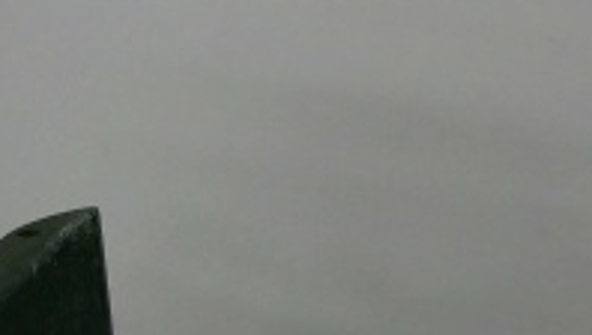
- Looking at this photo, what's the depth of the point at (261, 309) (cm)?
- 13.1 cm
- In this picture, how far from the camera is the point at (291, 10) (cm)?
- 19.0 cm
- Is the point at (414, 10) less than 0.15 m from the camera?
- No
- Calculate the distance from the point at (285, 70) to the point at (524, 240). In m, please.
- 0.076 m
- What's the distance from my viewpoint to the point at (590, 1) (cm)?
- 19.2 cm
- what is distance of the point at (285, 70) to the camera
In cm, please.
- 17.5 cm
